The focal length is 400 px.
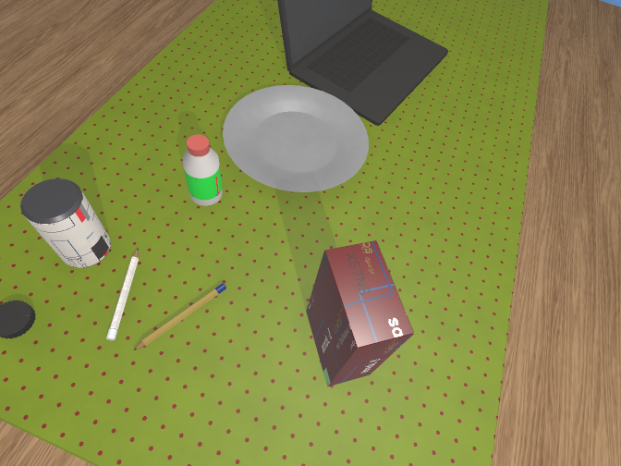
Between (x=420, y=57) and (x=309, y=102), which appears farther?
(x=420, y=57)

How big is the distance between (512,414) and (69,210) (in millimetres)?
1241

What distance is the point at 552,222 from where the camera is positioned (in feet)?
5.13

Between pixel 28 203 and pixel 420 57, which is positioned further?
pixel 420 57

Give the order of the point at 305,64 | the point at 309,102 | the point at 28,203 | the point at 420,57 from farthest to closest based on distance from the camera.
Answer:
1. the point at 420,57
2. the point at 305,64
3. the point at 309,102
4. the point at 28,203

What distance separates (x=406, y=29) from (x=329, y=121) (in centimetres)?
38.6

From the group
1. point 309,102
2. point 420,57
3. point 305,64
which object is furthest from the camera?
point 420,57

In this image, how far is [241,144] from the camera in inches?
27.89

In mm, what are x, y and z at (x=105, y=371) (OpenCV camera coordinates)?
(-253, 171, 504)

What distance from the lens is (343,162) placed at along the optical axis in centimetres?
71.7

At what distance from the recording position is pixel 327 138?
2.469 ft

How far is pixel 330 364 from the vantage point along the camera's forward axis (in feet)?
1.59

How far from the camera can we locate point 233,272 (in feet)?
1.95

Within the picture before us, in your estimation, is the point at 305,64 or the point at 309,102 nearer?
the point at 309,102

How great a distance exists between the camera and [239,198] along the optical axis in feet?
2.17

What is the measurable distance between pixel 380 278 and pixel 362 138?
40.0 cm

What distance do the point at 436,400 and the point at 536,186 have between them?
142.8cm

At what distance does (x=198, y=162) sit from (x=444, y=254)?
0.41m

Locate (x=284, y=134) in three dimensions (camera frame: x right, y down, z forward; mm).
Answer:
(-48, -182, 744)

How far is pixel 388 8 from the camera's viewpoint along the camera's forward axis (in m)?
1.02

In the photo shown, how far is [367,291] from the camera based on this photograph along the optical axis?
402 millimetres

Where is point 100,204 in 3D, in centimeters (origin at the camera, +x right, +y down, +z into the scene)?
(-32.3, -4.3, 62.6)

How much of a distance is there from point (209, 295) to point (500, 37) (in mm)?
969
